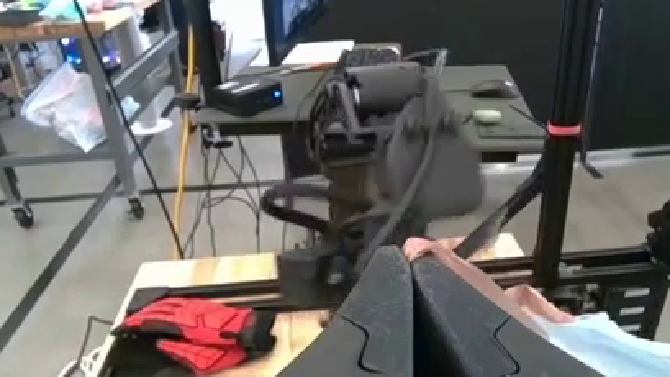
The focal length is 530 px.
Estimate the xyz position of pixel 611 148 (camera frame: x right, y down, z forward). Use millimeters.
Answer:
(1529, -221, 2830)

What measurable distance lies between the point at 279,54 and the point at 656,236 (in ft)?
2.665

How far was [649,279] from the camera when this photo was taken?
2.972 ft

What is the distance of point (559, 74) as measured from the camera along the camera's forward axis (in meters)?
0.745

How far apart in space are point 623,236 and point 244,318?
1.991 meters

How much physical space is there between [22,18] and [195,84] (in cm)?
155.9

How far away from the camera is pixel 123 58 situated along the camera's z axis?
2.863m

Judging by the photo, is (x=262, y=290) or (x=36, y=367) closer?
(x=262, y=290)

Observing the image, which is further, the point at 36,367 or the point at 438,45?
the point at 438,45

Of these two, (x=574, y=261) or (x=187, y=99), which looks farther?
(x=187, y=99)

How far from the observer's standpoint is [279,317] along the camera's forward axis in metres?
0.922

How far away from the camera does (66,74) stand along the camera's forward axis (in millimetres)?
2849

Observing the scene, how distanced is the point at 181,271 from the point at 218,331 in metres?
0.273

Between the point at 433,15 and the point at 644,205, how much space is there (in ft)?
4.482

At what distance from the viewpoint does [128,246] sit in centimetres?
264.5

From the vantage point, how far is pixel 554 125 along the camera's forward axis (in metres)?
0.775

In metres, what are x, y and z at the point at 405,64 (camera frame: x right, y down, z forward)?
(0.055, -0.096, 0.410)

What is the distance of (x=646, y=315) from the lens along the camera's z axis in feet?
3.038

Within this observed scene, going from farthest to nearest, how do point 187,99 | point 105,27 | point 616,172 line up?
point 616,172 > point 105,27 > point 187,99

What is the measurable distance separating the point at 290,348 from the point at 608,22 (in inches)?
95.60

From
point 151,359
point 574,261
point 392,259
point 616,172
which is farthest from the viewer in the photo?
point 616,172

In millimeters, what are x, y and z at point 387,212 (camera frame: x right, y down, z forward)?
(34, 15, 337)

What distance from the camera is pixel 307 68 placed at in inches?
54.62
